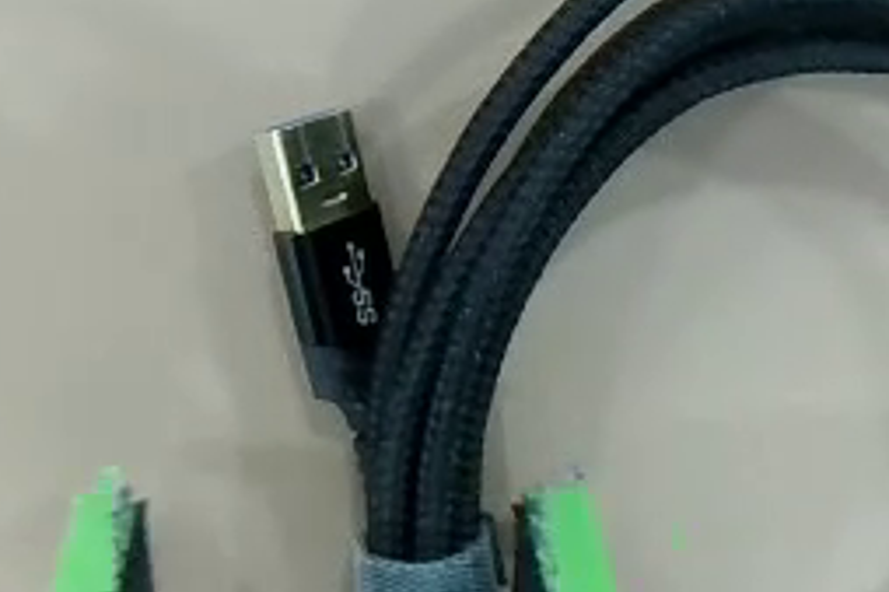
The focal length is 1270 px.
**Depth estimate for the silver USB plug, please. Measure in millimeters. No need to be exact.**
147 mm.

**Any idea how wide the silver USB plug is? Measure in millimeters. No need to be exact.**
13 mm.

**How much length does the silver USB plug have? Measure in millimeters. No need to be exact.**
33 mm.

